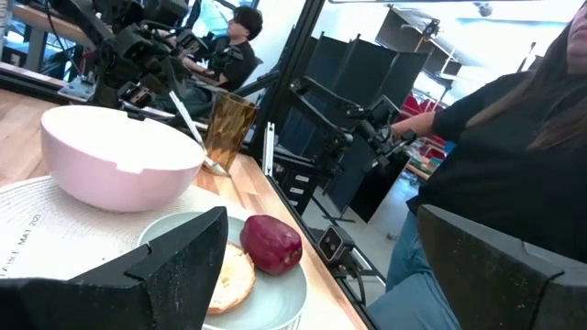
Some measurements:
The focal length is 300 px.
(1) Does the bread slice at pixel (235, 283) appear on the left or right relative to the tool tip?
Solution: left
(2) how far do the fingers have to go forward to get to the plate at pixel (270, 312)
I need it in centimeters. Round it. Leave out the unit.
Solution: 15
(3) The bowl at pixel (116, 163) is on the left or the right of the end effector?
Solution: left
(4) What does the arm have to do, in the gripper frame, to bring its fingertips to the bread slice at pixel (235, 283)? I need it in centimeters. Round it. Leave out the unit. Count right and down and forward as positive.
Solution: -7, 16, 15
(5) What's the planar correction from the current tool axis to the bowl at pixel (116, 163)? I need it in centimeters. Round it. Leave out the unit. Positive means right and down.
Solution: -19, 4
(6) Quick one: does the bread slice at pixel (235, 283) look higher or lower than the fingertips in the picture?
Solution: Lower
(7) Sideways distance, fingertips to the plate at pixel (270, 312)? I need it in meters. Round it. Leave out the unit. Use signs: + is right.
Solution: -0.04
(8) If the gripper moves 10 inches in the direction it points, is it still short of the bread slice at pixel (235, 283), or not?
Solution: No
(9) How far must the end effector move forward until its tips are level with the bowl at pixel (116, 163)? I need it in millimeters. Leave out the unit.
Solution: 186
